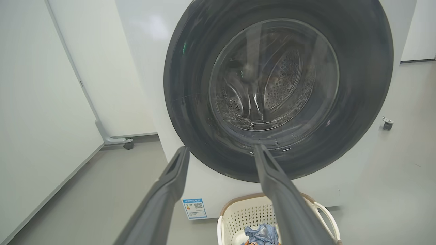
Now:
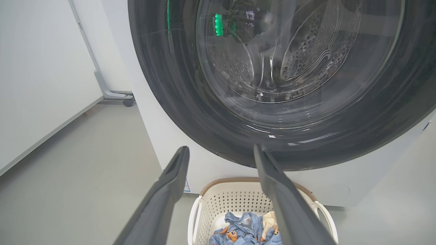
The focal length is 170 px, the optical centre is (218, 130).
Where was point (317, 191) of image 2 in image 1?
[315, 195]
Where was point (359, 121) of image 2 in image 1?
[329, 134]
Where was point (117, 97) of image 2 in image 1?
[117, 142]
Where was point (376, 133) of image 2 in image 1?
[342, 141]
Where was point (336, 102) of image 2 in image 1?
[310, 123]
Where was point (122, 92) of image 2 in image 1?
[122, 137]
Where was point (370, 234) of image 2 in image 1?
[366, 224]
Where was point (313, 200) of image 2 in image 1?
[312, 202]
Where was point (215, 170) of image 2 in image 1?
[228, 192]
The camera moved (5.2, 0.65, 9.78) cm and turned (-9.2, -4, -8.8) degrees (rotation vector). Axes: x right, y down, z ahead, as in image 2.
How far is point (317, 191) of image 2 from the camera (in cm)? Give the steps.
Same point in image 1: (315, 195)
Lens distortion: small
With the camera's turn undone = (315, 195) rotated by (9.2, 4, 8.8) degrees = (316, 182)
Disparity in y = 182 − 191 = -9 px, too small to triangulate
Depth by eye ≈ 44.5 cm
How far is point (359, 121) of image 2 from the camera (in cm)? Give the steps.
Same point in image 1: (329, 134)
Lens distortion: too large to triangulate
Depth by eye ≈ 27.8 cm
